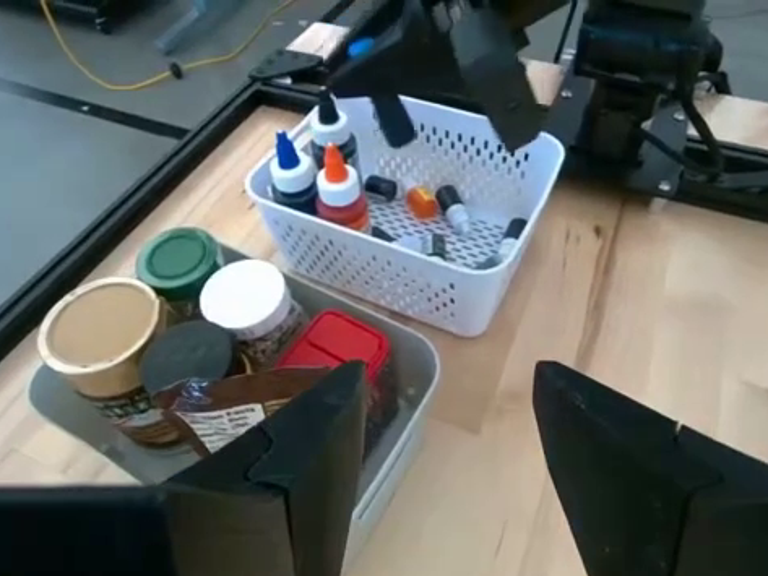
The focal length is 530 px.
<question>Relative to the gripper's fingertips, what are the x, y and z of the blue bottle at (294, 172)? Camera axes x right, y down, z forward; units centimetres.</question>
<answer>-8.3, -10.1, 23.8</answer>
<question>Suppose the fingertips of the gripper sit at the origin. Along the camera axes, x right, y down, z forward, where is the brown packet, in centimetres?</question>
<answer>-9.6, 3.0, 12.3</answer>
